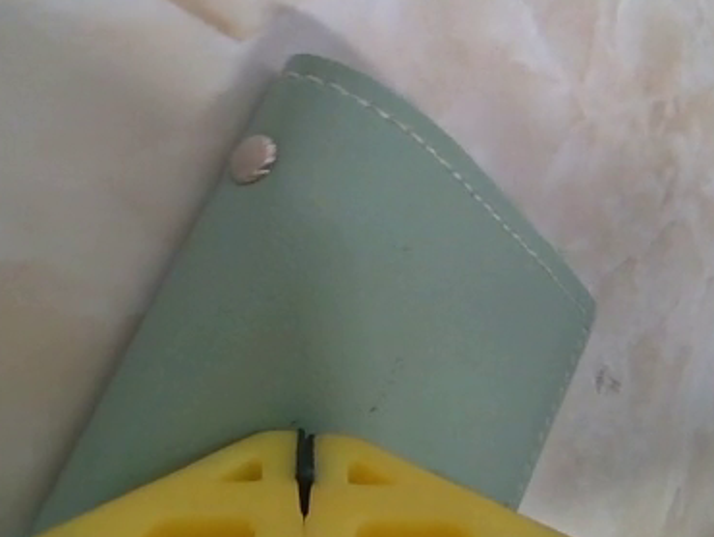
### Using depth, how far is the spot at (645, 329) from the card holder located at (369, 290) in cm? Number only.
12.6

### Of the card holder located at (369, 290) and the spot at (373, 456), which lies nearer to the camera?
spot at (373, 456)

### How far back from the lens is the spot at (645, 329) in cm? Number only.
20.8

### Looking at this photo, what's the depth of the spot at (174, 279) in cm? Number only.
9.3

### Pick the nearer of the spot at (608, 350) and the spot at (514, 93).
spot at (514, 93)

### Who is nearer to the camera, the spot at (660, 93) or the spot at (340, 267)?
spot at (340, 267)

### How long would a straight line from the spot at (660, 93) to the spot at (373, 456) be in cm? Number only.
14.6

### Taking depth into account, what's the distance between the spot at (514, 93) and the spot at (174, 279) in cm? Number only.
8.2

